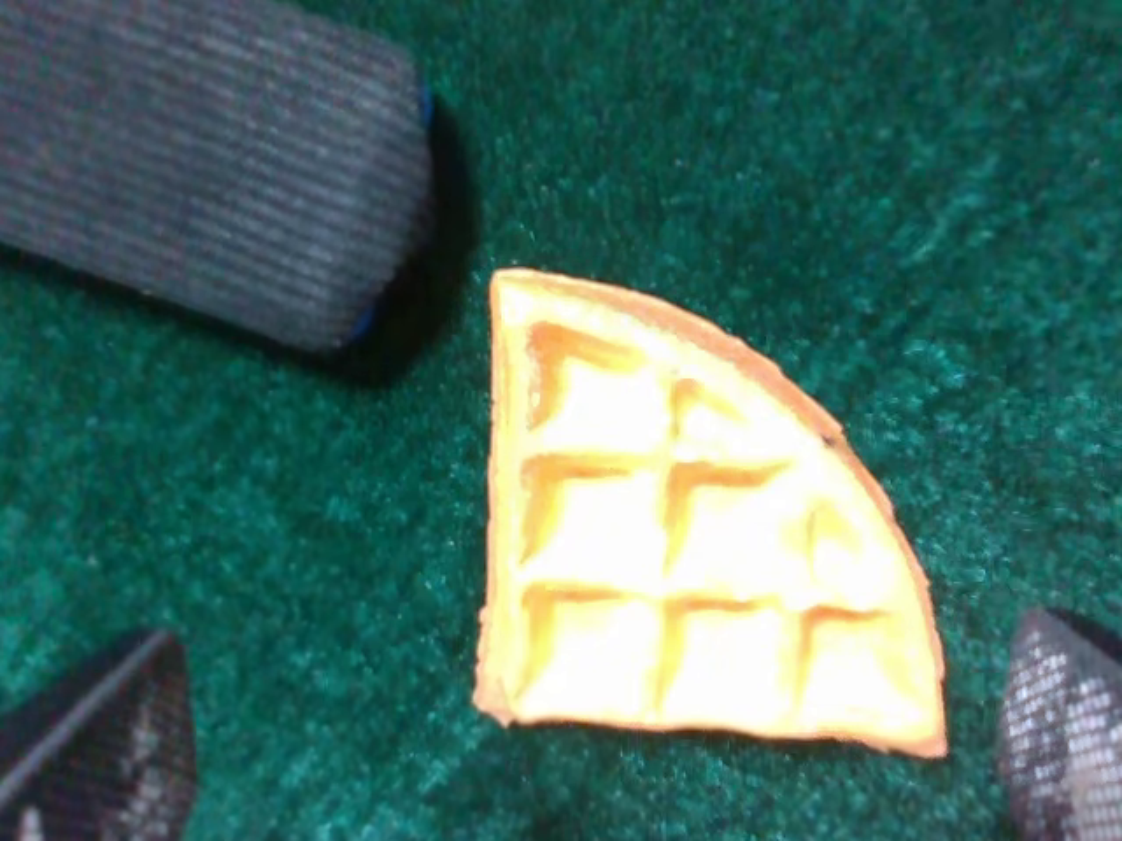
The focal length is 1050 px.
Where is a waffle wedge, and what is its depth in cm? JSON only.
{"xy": [693, 594], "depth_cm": 18.0}
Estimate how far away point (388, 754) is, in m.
0.22
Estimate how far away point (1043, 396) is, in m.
0.21
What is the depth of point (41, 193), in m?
0.18
